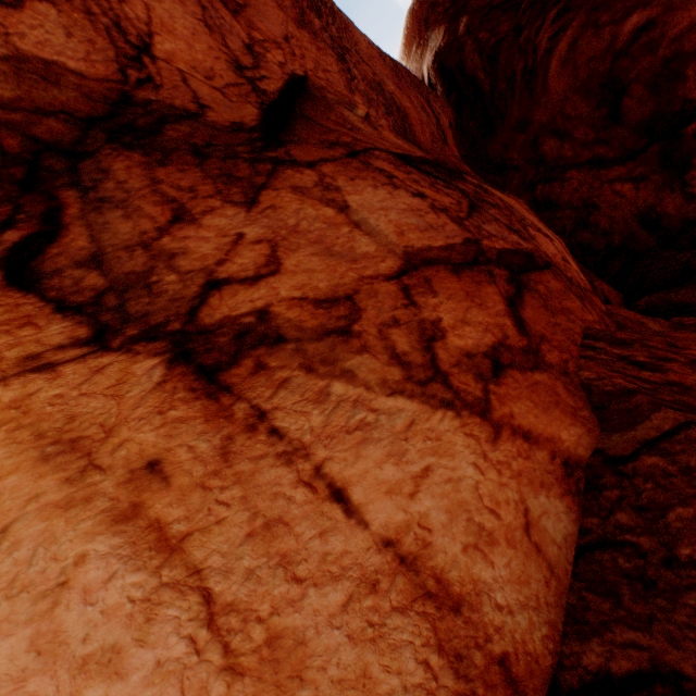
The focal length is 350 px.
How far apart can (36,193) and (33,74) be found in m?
1.15

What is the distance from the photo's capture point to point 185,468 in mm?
1628

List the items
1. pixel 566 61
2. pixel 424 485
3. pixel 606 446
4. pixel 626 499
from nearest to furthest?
pixel 424 485 < pixel 626 499 < pixel 606 446 < pixel 566 61

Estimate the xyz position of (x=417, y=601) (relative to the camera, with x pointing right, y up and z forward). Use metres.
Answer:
(0.30, -1.09, 1.50)

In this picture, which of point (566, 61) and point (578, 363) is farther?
point (566, 61)

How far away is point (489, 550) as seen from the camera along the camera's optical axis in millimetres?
1633

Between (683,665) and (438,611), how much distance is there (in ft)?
2.95

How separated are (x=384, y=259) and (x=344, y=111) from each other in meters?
3.57

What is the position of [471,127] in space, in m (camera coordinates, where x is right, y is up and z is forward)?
(3.79, 6.77, 10.70)

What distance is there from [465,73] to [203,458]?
12.8m

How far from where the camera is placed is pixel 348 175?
350 centimetres

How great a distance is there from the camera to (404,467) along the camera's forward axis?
5.77 feet

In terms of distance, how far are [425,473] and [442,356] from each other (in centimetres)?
76

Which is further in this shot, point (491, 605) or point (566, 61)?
point (566, 61)

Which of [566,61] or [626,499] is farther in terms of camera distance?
[566,61]

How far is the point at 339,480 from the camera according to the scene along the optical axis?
5.46 ft

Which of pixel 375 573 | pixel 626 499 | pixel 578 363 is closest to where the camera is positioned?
pixel 375 573

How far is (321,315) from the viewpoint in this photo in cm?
225

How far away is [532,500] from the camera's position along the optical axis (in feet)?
6.07

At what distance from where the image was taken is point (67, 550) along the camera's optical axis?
1442 mm

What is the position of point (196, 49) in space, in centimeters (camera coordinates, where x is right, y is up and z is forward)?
(-177, 348, 406)

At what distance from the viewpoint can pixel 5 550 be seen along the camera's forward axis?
1427 millimetres

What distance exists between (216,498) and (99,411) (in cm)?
76
